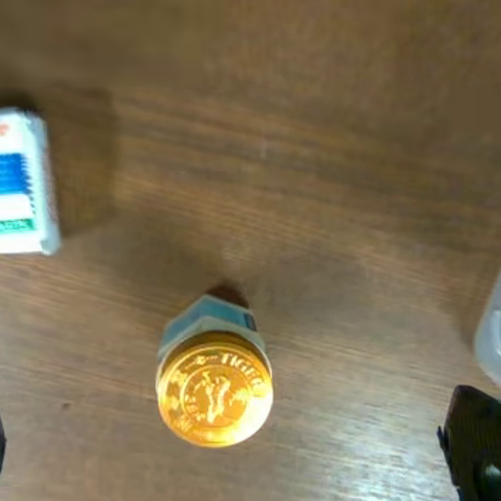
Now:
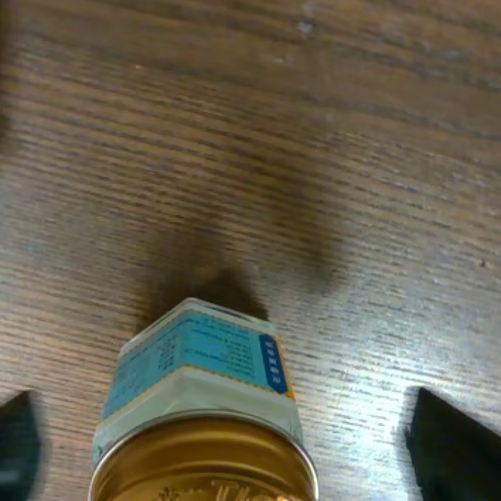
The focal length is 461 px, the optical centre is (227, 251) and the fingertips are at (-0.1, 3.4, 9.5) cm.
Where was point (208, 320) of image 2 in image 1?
[216, 303]
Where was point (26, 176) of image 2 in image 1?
[121, 227]
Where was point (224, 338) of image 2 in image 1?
[225, 309]
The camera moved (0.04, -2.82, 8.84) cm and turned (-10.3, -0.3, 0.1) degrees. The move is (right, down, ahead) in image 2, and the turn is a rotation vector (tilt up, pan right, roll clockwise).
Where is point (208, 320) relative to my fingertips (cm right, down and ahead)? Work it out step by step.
Match in image 1: (216, 303)
Lens distortion: small
With the camera's turn undone = (216, 303) rotated by (10.3, 0.3, -0.1) degrees = (218, 220)
Disparity in y = 220 − 320 = -100 px
Pixels from centre = 220 − 251 = -31 px
Depth = (focal length × move down − pixels from centre × move ahead) / disparity = (461 × (-2.82) − (-31) × 8.84) / (-100) = (-1300.02 − (-274.04)) / (-100) = -1025.98 / (-100) = 10.3 cm
Right of the camera = (x − centre x) × depth / focal length = (208 − 227) × 10.3 / 461 = -0.4 cm
Down from the camera = (y − centre y) × depth / focal length = (320 − 251) × 10.3 / 461 = 1.5 cm
From the fingertips = (right, down, depth) − fingertips = (-0.4, 1.5, 10.3) − (-0.1, 3.4, 9.5) = (-0.3, -1.9, 0.8) cm
Is that point where the fingertips would close? no
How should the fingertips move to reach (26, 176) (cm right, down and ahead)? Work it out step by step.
Match in image 1: (121, 227)
Lens distortion: small
With the camera's turn undone = (121, 227) rotated by (10.3, 0.3, -0.1) degrees = (121, 142)
Disparity in x = 121 − 26 = 95 px
Pixels from centre = 121 − 227 = -106 px
Depth = (focal length × move right − pixels from centre × move ahead) / disparity = (461 × 0.04 − (-106) × 8.84) / 95 = (18.44 − (-937.04)) / 95 = 955.48 / 95 = 10.1 cm
Right of the camera = (x − centre x) × depth / focal length = (26 − 227) × 10.1 / 461 = -4.4 cm
Down from the camera = (y − centre y) × depth / focal length = (176 − 251) × 10.1 / 461 = -1.6 cm
From the fingertips = (right, down, depth) − fingertips = (-4.4, -1.6, 10.1) − (-0.1, 3.4, 9.5) = (-4.3, -5.0, 0.6) cm
Is that point where the fingertips would close? no
